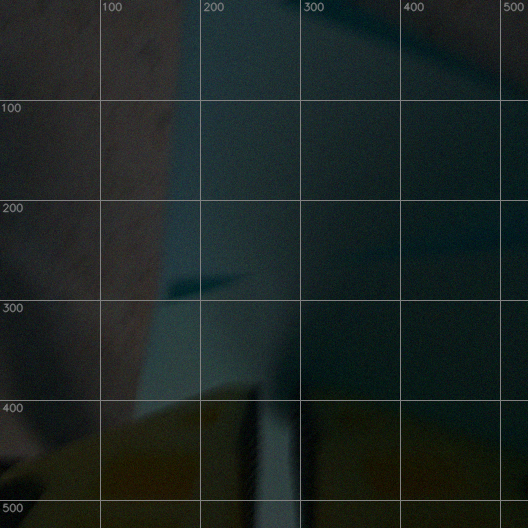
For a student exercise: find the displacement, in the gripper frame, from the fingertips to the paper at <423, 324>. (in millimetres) 17 mm right, 27 mm up and 12 mm back
